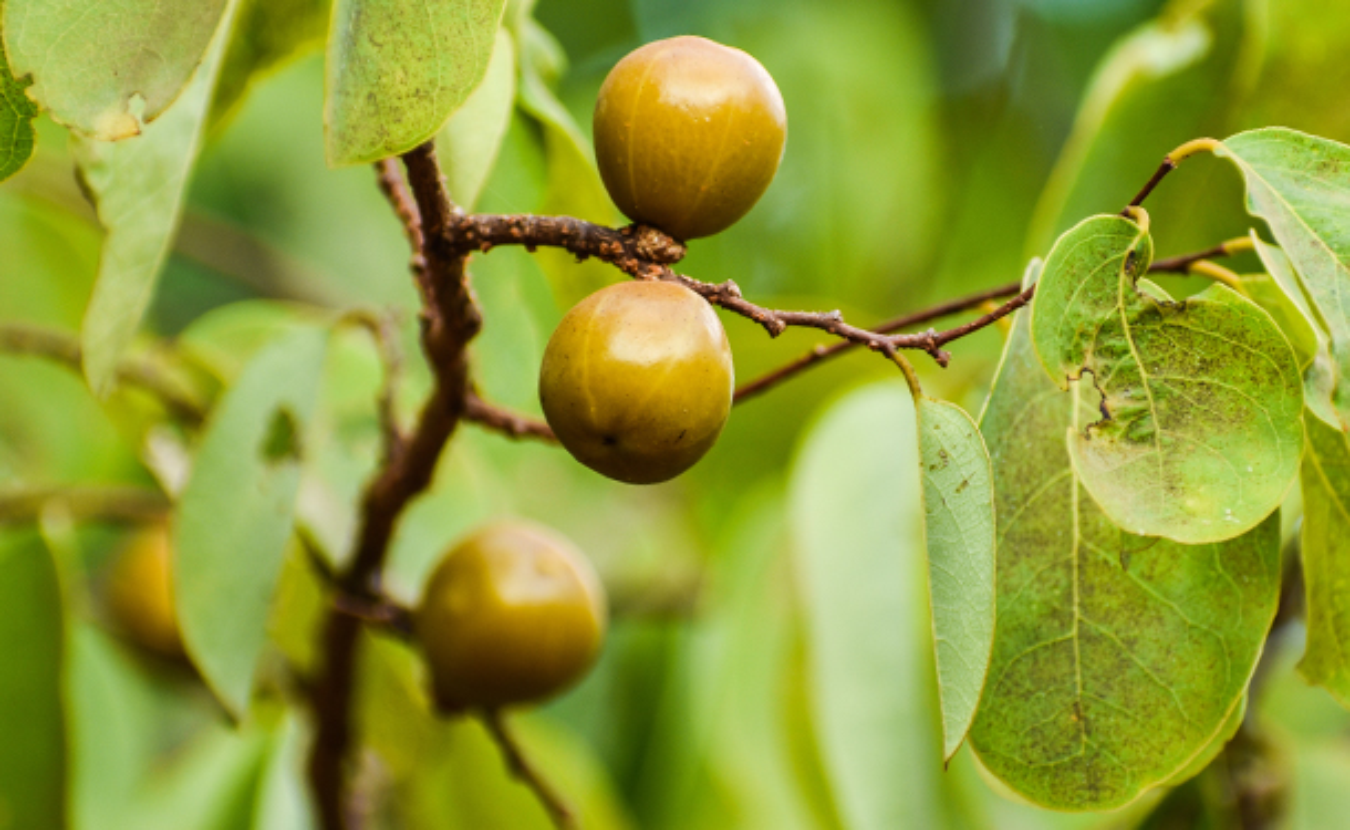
(1) What's the overall length of the yellowing leaf at column 1169, row 390?
Solution: about 4 cm
(2) width of the damaged leaf with holes at column 1103, row 618?
Solution: about 4 cm
(3) In this image, is the ripe fruit on branch at column 689, row 136 narrower than 4 cm?
Solution: yes
(4) I'm about to grab the yellowing leaf at column 1169, row 390. How wide is it?
Solution: about 3 cm
